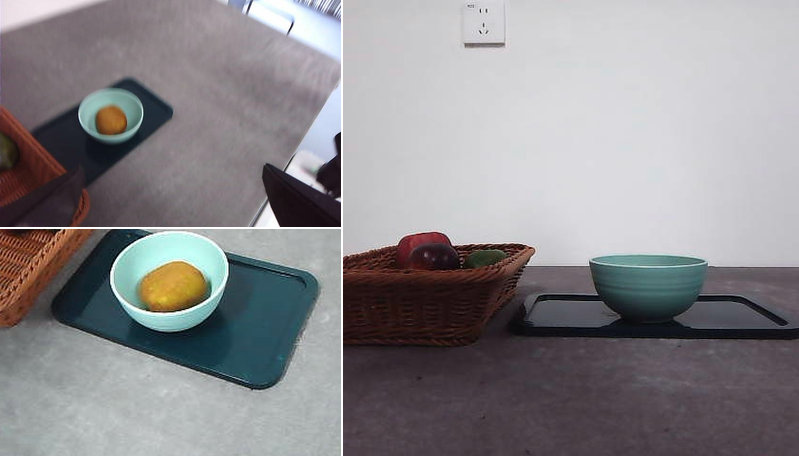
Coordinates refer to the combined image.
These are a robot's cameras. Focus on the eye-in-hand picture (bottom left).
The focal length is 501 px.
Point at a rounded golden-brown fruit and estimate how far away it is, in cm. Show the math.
Pixel: (174, 285)
Opposite edges: (140, 301), (203, 274)
Span in pixels = sqrt((203 - 140)**2 + (301 - 274)**2) = 69 px
Physical span ~ 7.1 cm
Distance from the camera = focal length * physical span / span in pixels = 501 * 7.1 / 69 = 51.6 cm
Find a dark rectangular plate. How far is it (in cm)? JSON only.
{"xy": [265, 327], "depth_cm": 52.4}
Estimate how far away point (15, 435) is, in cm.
47.4
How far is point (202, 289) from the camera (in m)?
0.518
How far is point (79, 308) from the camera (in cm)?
56.3
